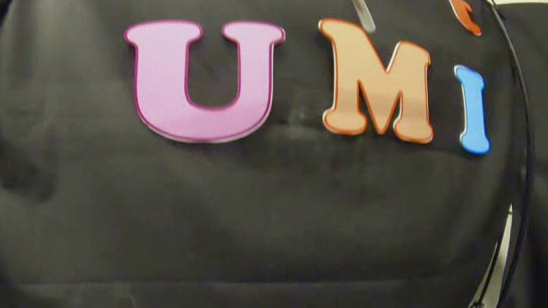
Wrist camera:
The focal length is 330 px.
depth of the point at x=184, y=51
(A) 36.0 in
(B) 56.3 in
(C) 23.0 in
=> (C)
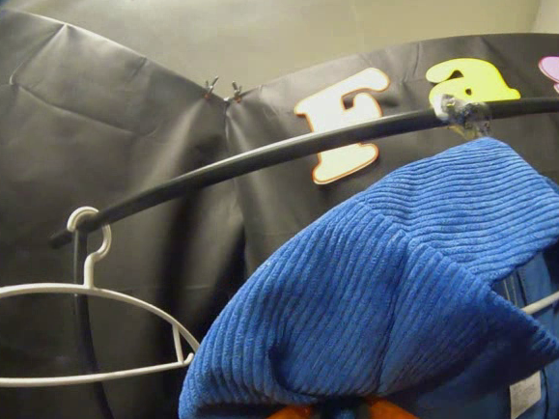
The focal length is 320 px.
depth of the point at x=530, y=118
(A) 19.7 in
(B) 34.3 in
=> (A)
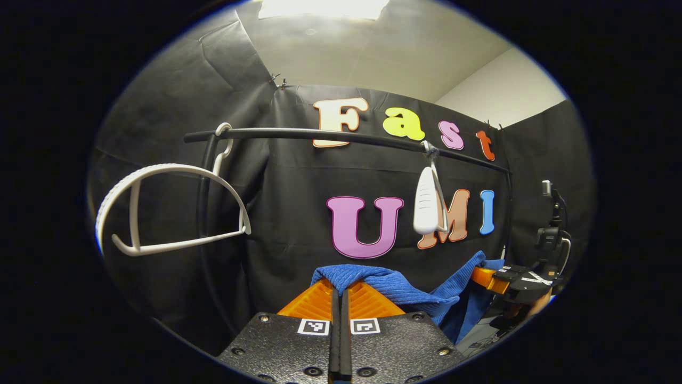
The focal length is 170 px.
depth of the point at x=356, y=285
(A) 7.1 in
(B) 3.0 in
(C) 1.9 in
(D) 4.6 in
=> (D)
